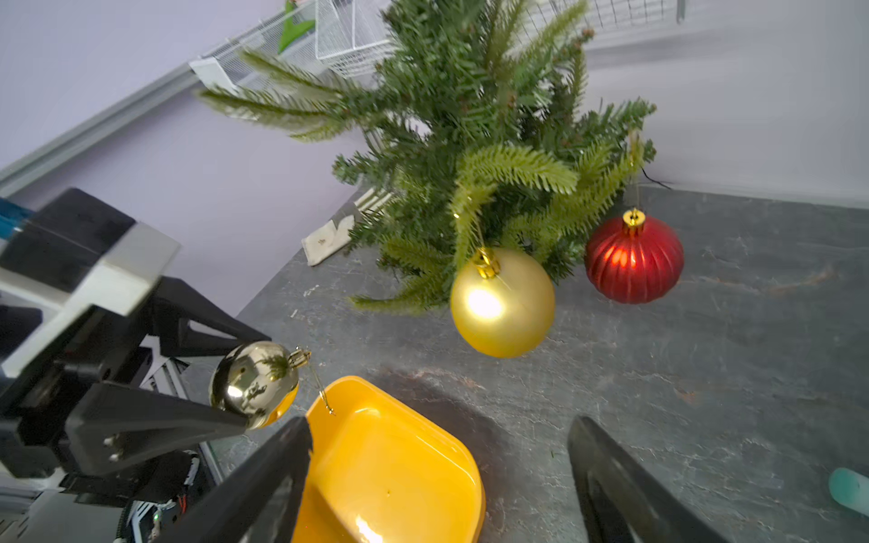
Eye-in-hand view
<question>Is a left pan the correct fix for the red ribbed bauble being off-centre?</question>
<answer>No</answer>
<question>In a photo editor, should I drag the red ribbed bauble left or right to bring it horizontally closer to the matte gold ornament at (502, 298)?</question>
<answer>Left</answer>
